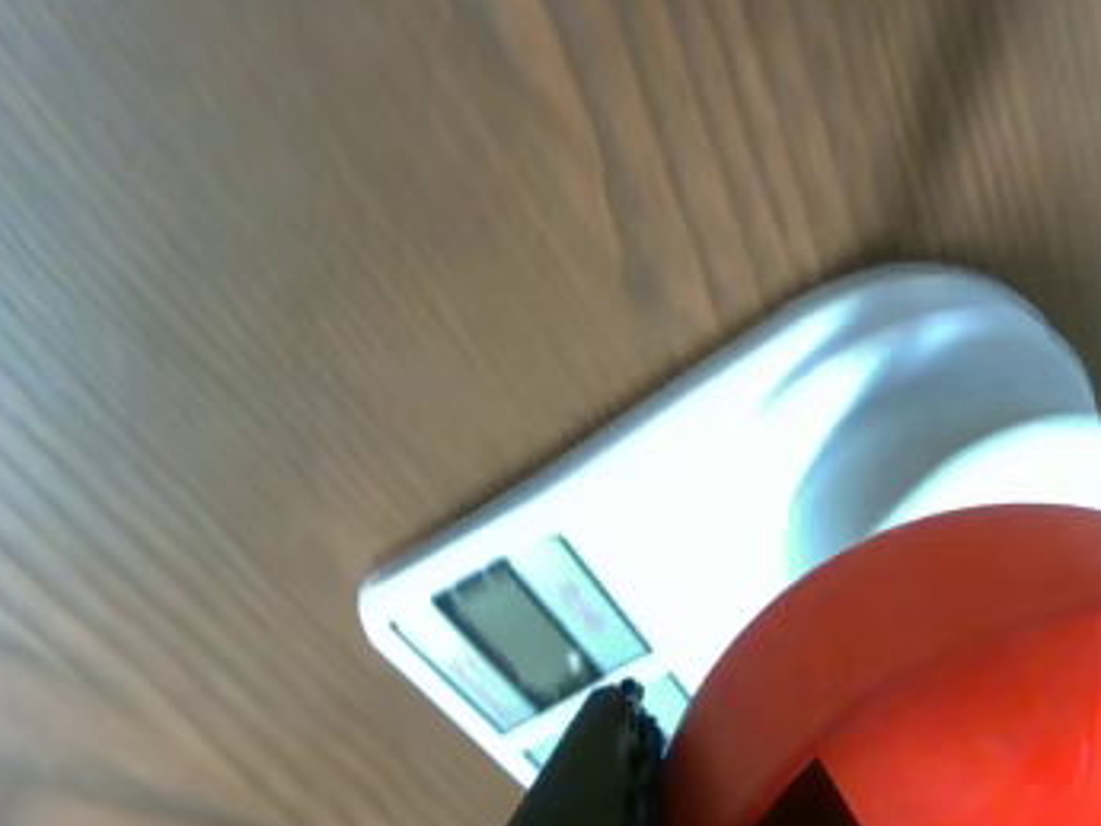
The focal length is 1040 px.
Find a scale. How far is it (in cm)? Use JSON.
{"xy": [895, 406], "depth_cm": 27.6}
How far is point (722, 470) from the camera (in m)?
0.290
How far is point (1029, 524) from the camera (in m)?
0.087
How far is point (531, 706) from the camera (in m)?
0.322
